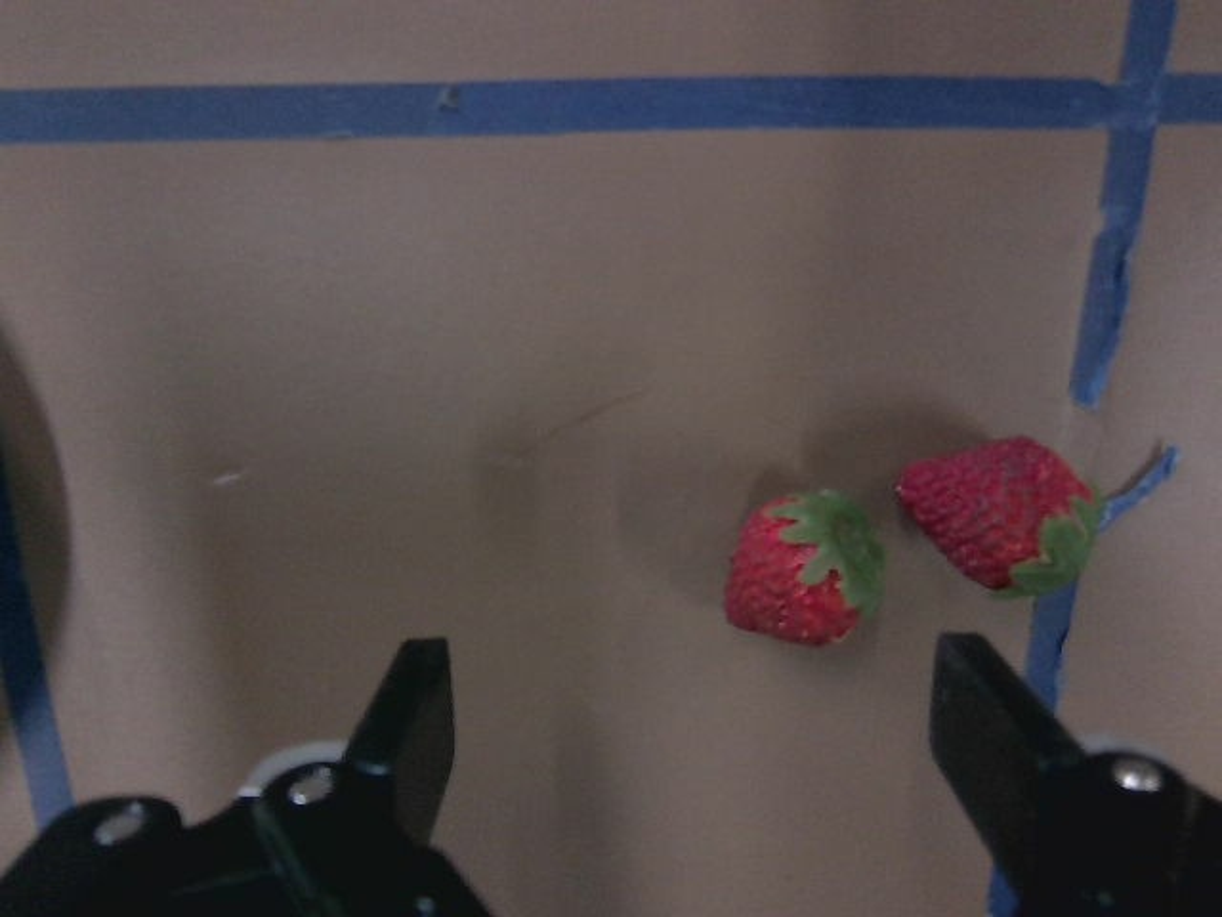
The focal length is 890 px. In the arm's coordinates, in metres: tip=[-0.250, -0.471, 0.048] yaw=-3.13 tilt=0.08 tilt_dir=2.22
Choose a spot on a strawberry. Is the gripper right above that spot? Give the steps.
Strawberry: at (804, 583)
Spot straight below the gripper: (671, 571)
Error right in the picture ≈ 0.024 m
Error up in the picture ≈ 0.009 m
Picture right, in the arm's axes = (cos(yaw), sin(yaw)) = (cos(-3.13), sin(-3.13)) = (-1.000, -0.012)
Picture up, in the arm's axes = (-sin(yaw), cos(yaw)) = (0.012, -1.000)
Move = error right × picture right + error up × picture up = 0.024 × (-1.000, -0.012) + 0.009 × (0.012, -1.000) = (-0.024, -0.009) m
New position = tip + move = (-0.250, -0.471) + (-0.024, -0.009) = (-0.274, -0.480) m
Distance to move = √((-0.024)² + (-0.009)²) = 0.026 m
Lined up (within 0.02 m)? 0.026 ≥ 0.02, so no
